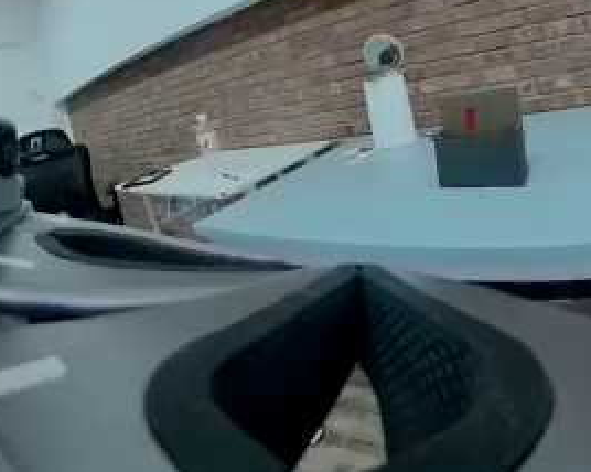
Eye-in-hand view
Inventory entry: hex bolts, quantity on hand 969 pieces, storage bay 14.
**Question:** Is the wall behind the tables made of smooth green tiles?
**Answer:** No, the wall behind the tables is made of reddish-brown brick.

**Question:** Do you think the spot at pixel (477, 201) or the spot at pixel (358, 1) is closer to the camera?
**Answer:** the spot at pixel (477, 201)

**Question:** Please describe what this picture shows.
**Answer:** The picture shows a close view of a gripper with dark textured pads in front of a light blue tabletop holding a grey box-like object with a red mark and a white object with a round top, with a white table, a black chair and a brick wall in the background.

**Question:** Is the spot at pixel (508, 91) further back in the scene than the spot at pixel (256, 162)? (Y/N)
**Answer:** N

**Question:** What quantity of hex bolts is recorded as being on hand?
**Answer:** The recorded quantity of hex bolts on hand is 969 pieces.

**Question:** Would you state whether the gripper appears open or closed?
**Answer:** Closed at the tips

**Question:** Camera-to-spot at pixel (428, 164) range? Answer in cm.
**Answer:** roughly 69.7 cm

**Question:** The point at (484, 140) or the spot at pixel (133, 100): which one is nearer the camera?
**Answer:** the point at (484, 140)

